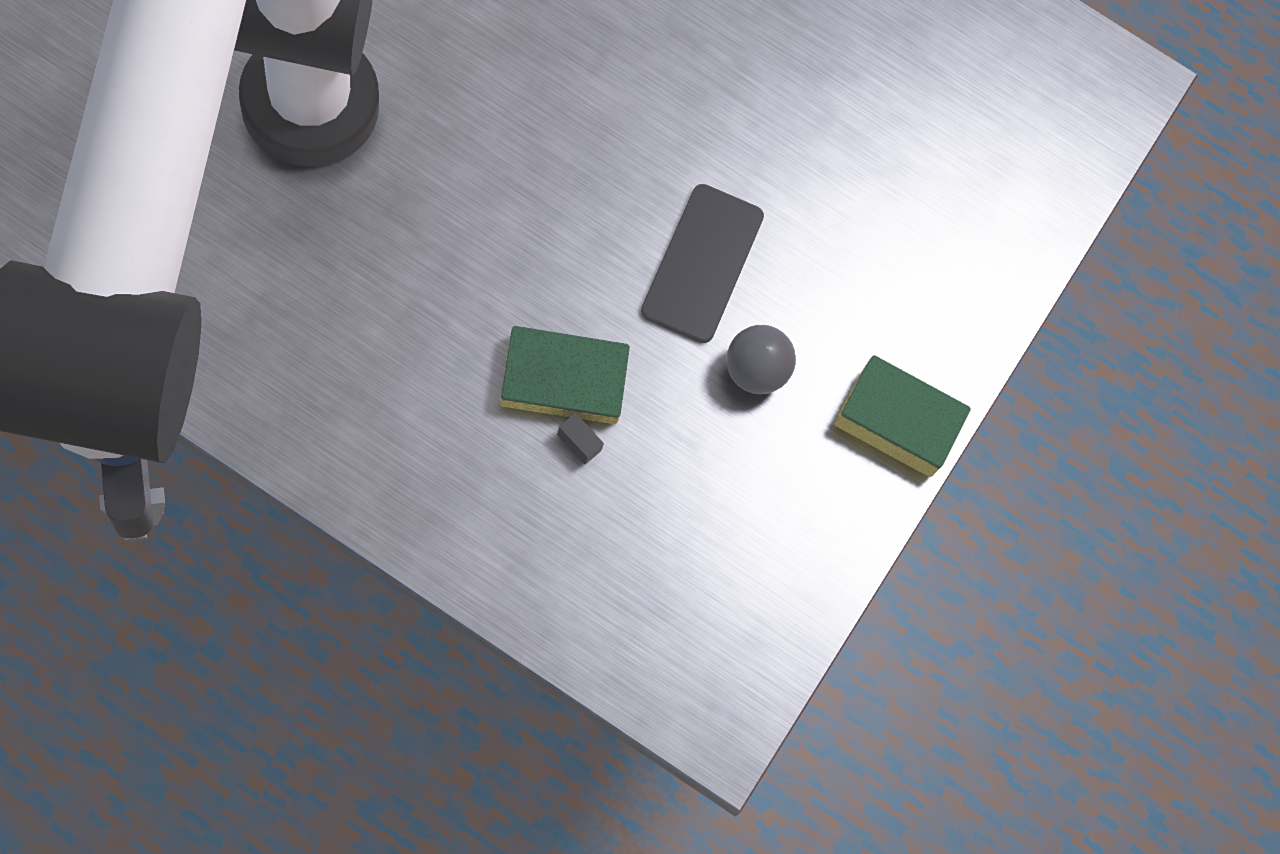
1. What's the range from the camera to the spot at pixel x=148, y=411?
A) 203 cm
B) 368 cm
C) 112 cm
C
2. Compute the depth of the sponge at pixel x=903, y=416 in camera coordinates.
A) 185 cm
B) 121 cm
A
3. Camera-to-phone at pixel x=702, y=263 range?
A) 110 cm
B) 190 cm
B
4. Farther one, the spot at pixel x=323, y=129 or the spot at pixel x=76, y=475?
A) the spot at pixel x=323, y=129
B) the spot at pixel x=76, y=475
B
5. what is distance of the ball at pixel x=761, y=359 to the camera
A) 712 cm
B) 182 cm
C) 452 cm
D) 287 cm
B
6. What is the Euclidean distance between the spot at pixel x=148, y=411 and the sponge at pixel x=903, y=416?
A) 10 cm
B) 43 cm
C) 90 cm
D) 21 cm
C
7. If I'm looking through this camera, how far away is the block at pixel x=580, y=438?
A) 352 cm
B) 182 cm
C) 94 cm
B
